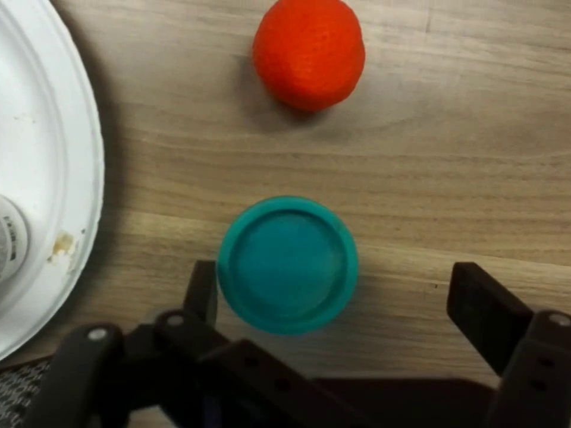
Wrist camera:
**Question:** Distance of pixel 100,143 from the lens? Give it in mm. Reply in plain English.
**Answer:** Approximately 176 millimeters.

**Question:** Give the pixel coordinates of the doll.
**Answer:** I can't find the doll in this picture.

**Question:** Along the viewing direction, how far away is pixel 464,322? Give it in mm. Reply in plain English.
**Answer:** I'd estimate 155 millimeters.

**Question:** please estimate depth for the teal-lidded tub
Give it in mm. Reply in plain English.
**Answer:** I'd say 164 millimeters.

